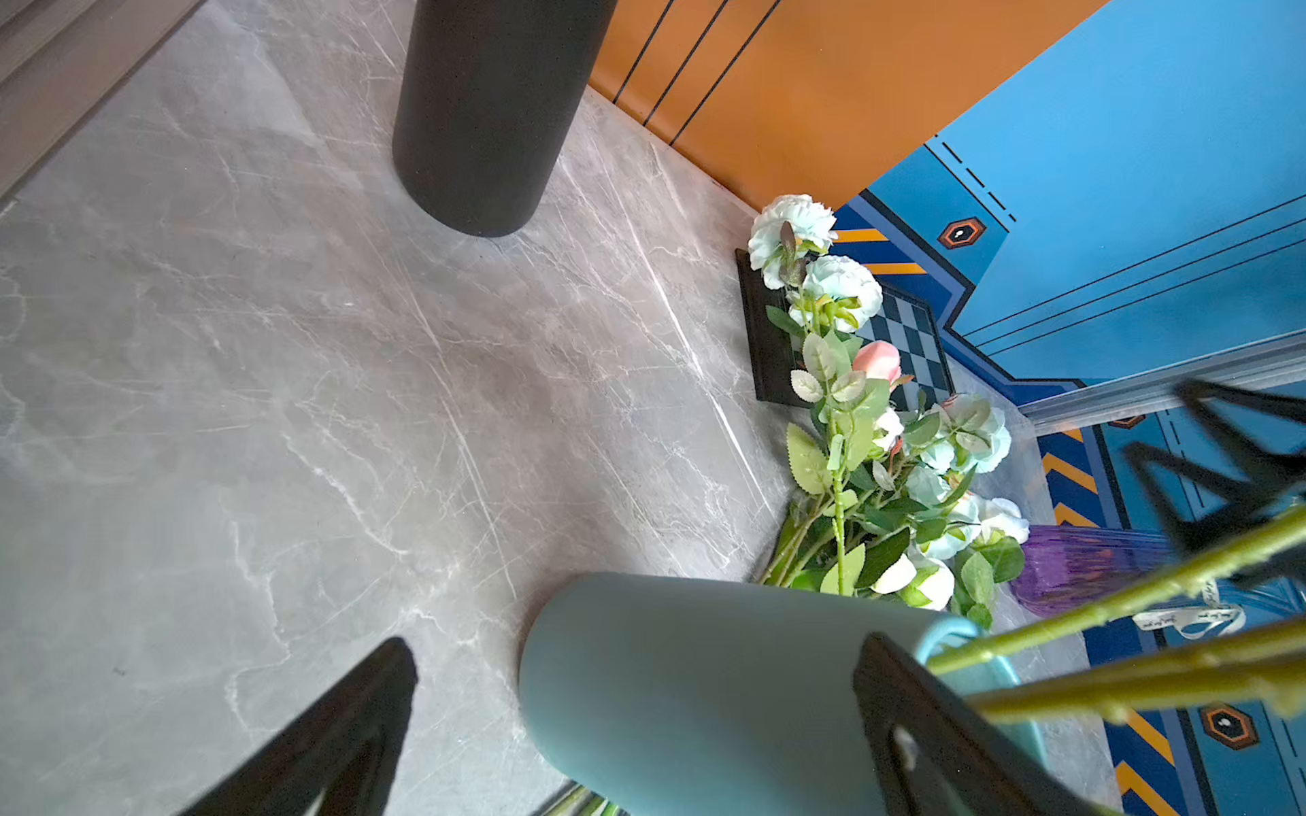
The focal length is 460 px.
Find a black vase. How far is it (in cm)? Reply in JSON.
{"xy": [500, 58], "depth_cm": 22.1}
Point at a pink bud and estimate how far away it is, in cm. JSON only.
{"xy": [877, 361], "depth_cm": 40.8}
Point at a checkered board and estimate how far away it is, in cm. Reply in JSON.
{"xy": [905, 324], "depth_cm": 55.6}
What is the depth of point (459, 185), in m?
0.28
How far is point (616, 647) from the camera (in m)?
0.20
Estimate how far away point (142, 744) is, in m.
0.18
